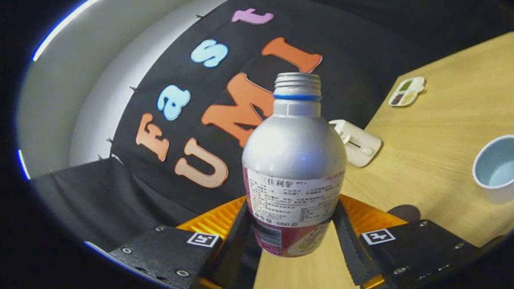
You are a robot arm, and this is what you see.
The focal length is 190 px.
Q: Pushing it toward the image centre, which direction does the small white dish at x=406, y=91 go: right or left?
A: left
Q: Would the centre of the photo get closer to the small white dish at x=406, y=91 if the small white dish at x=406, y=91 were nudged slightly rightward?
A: no
